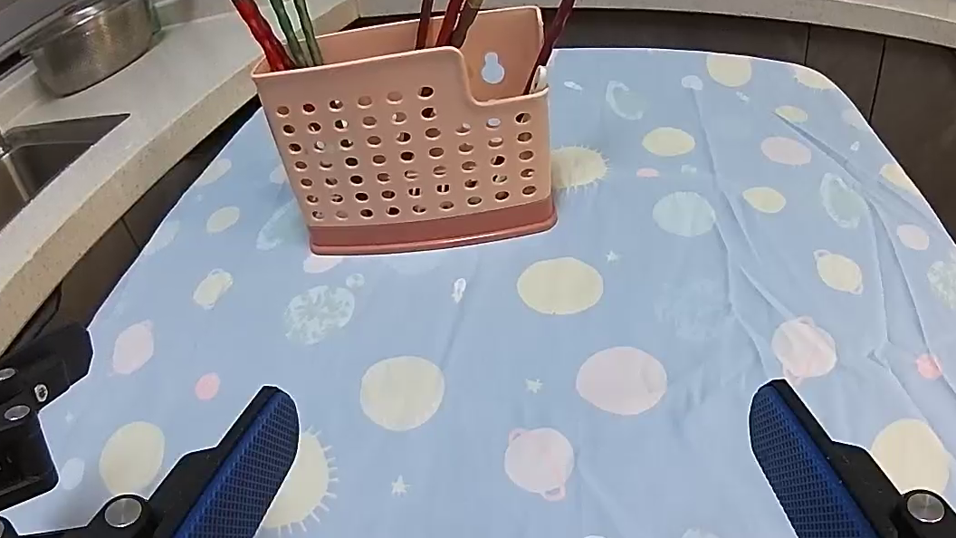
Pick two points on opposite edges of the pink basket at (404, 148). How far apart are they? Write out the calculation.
Physical span ≈ 15.9 cm
Edge pixels: (394, 23), (420, 248)
Apparent span = sqrt((420 - 394)^2 + (248 - 23)^2) = 226 px
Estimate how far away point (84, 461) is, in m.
0.258
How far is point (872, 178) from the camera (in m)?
0.419
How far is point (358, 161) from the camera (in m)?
0.353
